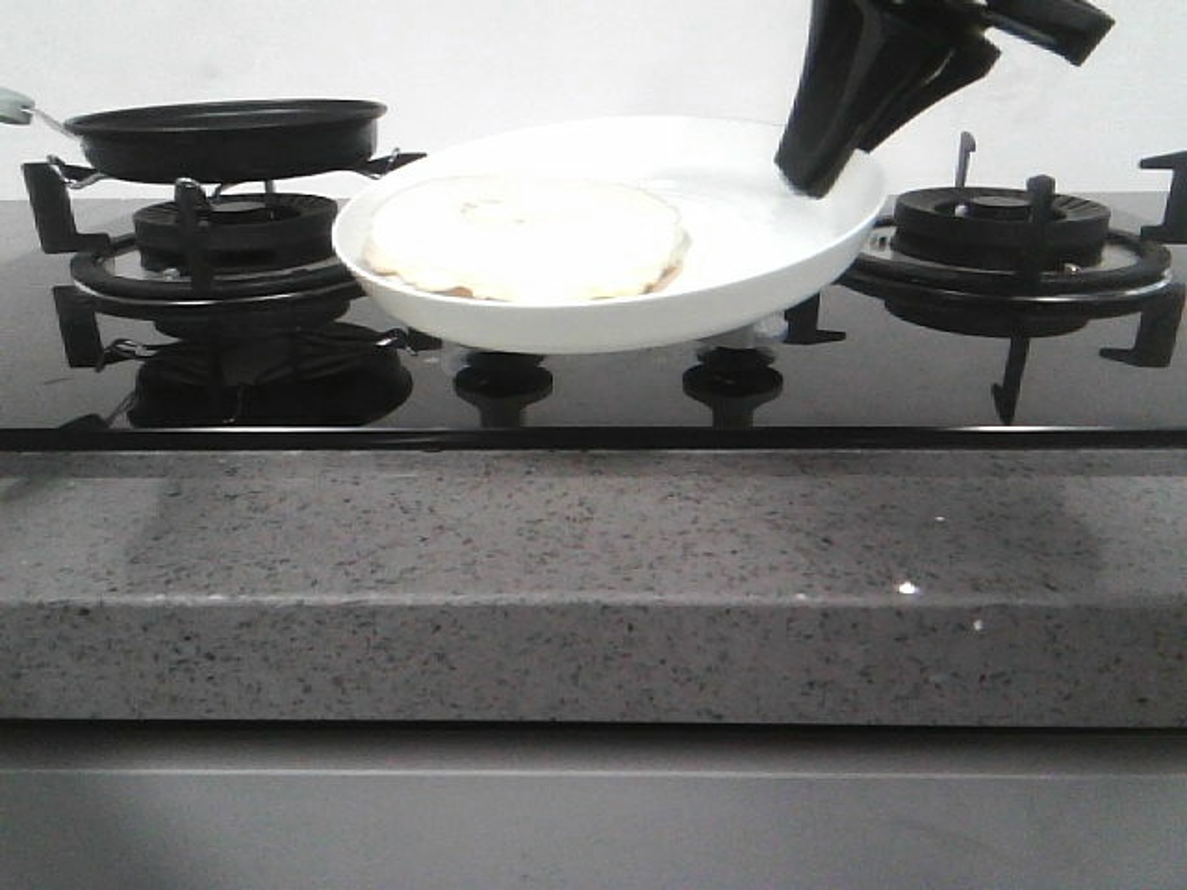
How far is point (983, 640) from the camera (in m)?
0.234
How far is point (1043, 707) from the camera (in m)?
0.242
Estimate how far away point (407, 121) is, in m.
0.768
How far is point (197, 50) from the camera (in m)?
0.753
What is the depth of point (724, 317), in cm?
24.4
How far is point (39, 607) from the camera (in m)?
0.236
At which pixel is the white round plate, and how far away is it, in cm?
(588, 232), 56.1 cm
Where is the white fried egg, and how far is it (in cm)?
(499, 238), 53.5 cm
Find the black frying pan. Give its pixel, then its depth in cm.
(219, 139), 43.5 cm
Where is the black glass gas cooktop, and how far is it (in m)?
(234, 312), 0.450 m
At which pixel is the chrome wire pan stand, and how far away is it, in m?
(71, 175), 0.499 m
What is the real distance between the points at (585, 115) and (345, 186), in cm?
21.4
